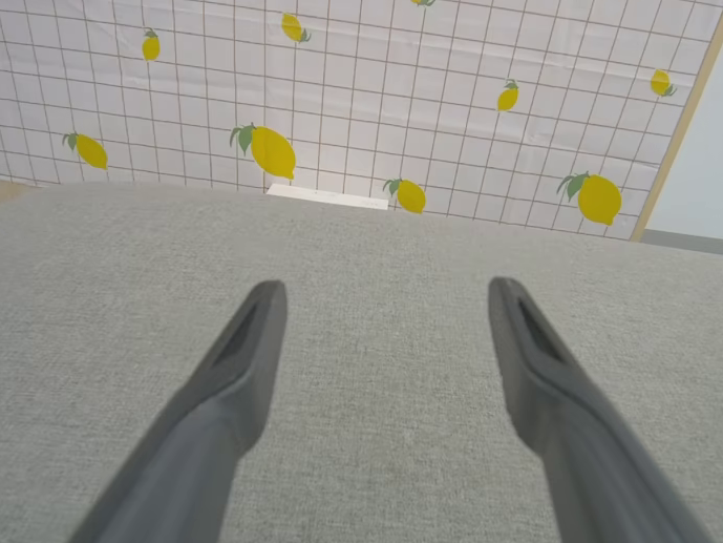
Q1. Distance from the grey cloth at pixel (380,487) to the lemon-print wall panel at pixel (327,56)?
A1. 76.3 centimeters

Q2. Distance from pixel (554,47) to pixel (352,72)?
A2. 32.3 centimeters

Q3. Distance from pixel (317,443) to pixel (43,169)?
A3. 100.0 centimeters

